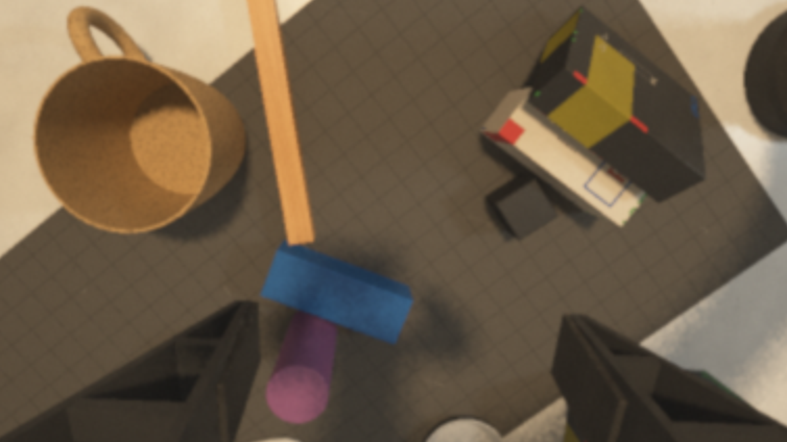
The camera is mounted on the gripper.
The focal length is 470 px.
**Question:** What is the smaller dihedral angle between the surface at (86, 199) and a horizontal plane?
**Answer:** 89°

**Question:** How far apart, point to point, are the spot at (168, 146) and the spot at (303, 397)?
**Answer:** 17.7 centimetres

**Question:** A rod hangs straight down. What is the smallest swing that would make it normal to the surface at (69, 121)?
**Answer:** 89°

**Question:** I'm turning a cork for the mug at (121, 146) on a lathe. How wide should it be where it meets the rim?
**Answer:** 8.2 centimetres

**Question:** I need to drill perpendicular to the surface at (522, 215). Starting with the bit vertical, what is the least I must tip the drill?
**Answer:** 1°

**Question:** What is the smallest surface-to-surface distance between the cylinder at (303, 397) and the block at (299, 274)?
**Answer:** 0.5 centimetres

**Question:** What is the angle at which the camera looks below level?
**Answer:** 77°

